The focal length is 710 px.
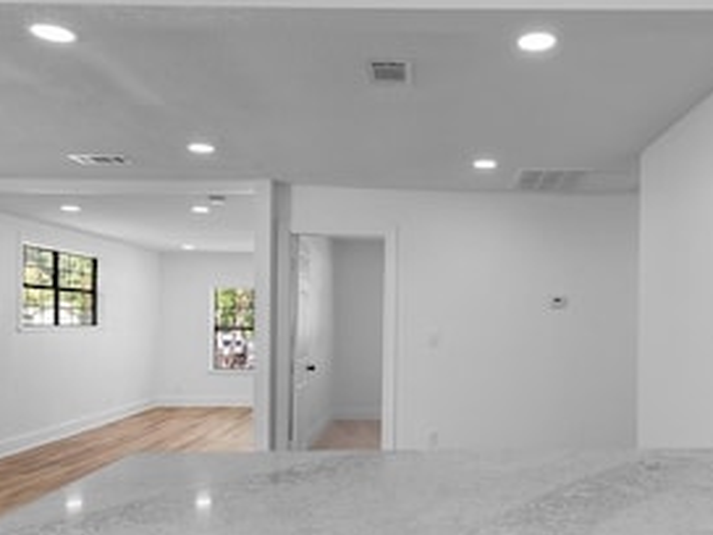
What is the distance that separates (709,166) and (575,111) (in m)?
0.72

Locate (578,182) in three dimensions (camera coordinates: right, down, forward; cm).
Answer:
(166, -61, 510)

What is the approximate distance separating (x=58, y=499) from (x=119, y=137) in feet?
10.2

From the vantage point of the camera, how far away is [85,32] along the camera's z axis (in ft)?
8.99

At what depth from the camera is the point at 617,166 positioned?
14.7 ft

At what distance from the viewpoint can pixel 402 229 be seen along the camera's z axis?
5.75m

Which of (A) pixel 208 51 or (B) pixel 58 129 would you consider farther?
(B) pixel 58 129

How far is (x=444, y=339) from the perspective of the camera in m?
5.65

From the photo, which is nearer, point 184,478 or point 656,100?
point 184,478

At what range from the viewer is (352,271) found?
9732mm

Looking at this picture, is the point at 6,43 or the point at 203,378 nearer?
the point at 6,43

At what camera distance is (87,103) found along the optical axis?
366cm

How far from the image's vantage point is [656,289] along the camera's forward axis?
3.59 meters

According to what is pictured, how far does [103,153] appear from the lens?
4.75 meters

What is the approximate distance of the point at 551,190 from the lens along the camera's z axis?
18.0 feet

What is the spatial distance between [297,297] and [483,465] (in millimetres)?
4320

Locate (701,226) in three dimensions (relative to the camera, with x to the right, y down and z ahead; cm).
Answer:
(156, -18, 304)

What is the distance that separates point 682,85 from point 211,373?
906cm

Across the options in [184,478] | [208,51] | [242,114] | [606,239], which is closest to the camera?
[184,478]

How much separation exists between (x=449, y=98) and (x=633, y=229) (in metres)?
2.94

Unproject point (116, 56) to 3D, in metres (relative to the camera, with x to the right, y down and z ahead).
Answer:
(-0.91, -0.81, 2.99)

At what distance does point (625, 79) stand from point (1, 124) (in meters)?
3.21

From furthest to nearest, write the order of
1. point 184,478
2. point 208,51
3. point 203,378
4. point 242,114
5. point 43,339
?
point 203,378, point 43,339, point 242,114, point 208,51, point 184,478
